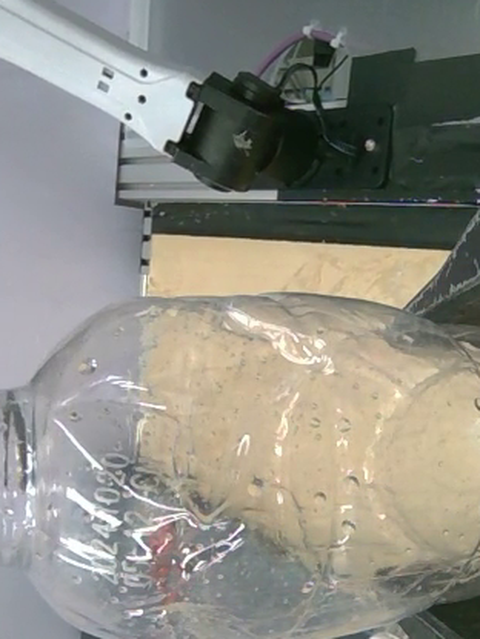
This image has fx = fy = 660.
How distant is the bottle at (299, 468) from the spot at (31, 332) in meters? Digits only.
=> 0.765
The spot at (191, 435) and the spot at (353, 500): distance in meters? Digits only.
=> 0.024
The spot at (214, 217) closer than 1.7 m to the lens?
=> yes
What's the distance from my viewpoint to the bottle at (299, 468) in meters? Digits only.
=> 0.088
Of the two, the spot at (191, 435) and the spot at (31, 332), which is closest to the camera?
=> spot at (191, 435)
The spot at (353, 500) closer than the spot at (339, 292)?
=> yes
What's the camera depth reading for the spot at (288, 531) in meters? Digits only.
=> 0.087
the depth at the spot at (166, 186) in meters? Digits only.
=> 0.816
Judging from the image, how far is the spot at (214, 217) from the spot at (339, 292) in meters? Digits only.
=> 0.195
